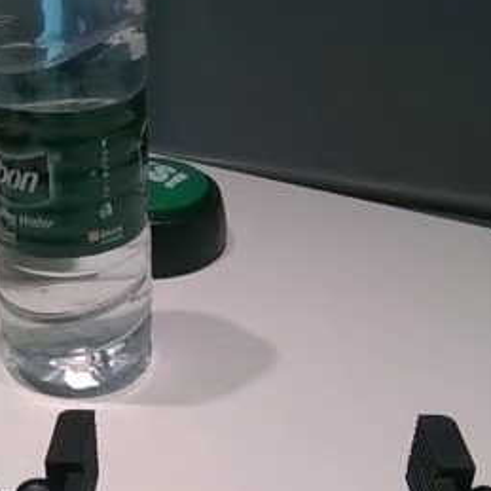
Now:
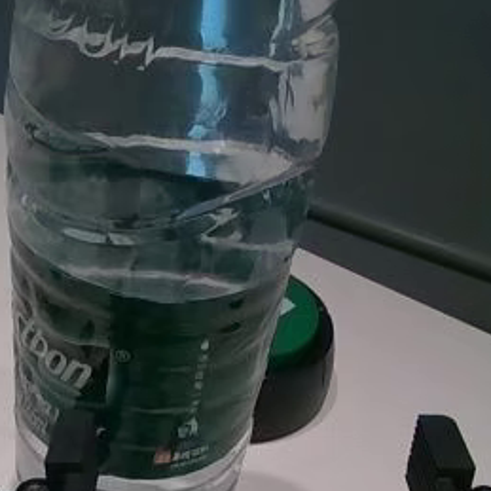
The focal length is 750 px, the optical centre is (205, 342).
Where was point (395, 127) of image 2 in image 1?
[282, 88]
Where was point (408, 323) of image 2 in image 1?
[285, 200]
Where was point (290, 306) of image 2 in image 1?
[183, 180]
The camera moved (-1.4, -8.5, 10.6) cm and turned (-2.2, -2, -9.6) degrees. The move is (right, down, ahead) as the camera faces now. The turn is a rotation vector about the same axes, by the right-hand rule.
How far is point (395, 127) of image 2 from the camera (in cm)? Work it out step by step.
Match in image 1: (282, 88)
Lens distortion: small
With the camera's turn undone = (282, 88) rotated by (2.2, 2, 9.6) degrees = (354, 73)
Shift in y = 73 - 127 = -54 px
Pixels from centre = 73 - 342 = -269 px
Depth = (focal length · move down - pixels from centre · move ahead) / shift = (750 · (-8.5) - (-269) · 10.6) / (-54) = (-6375 - (-2851.4)) / (-54) = -3523.6 / (-54) = 65.3 cm
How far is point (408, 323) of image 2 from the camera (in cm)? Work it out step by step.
Match in image 1: (285, 200)
Lens distortion: small
With the camera's turn undone = (285, 200) rotated by (2.2, 2, 9.6) degrees = (338, 187)
Shift in y = 187 - 323 = -136 px
Pixels from centre = 187 - 342 = -155 px
Depth = (focal length · move down - pixels from centre · move ahead) / shift = (750 · (-8.5) - (-155) · 10.6) / (-136) = (-6375 - (-1643)) / (-136) = -4732 / (-136) = 34.8 cm
